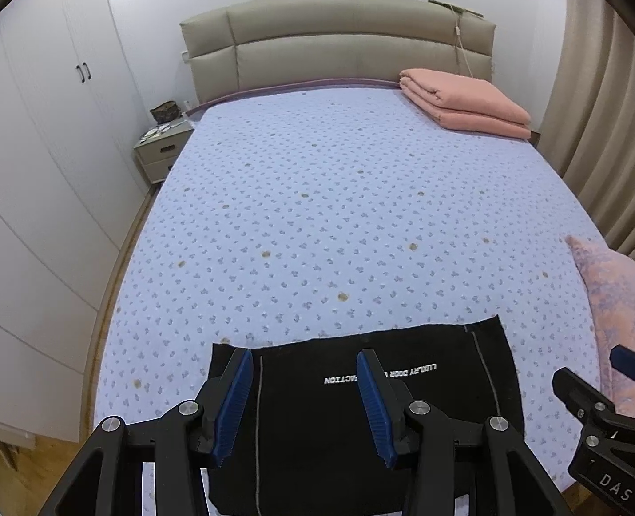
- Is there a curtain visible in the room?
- Yes, there is.
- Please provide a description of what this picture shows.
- The picture shows a bedroom with a bed covered by a white patterned sheet, on which lie a black garment and folded pink bedding, with black robotic grippers with blue pads in the foreground.
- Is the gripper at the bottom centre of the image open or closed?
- It is open.
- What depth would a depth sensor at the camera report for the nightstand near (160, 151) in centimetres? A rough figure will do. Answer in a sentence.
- The distance between the lens and the nightstand near (160, 151) is 144 cm.
